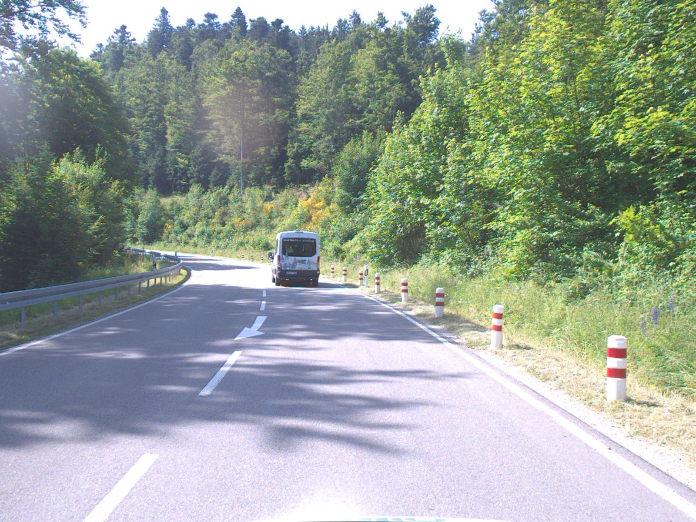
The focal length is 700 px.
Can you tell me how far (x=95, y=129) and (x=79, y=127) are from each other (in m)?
1.70

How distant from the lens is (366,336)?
1359 cm

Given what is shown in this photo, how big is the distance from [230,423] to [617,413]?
3789mm

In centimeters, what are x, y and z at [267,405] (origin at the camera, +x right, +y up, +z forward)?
(-84, -144, 738)

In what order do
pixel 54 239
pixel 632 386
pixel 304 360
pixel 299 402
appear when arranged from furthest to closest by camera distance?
pixel 54 239 → pixel 304 360 → pixel 632 386 → pixel 299 402

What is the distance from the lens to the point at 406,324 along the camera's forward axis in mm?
16167

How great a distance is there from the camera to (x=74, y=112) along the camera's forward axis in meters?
63.1

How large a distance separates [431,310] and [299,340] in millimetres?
6957

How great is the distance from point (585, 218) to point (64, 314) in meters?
13.4

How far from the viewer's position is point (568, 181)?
1885cm

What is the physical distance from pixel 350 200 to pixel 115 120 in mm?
22819

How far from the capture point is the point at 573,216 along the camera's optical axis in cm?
1843

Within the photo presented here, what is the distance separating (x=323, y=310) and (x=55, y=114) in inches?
1955

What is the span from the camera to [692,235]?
1275cm

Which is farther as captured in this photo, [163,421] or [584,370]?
[584,370]

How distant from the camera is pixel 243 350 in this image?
453 inches

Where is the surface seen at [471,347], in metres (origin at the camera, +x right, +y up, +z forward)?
(2.15, -1.44, 12.24)

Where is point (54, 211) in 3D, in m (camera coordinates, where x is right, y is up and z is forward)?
(-14.02, 2.25, 33.62)

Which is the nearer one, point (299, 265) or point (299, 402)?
point (299, 402)

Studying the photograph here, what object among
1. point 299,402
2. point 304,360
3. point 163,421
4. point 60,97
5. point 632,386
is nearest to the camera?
point 163,421

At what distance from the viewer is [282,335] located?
45.1ft

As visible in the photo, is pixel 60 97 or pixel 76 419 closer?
pixel 76 419

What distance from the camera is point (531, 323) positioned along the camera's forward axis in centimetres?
1523
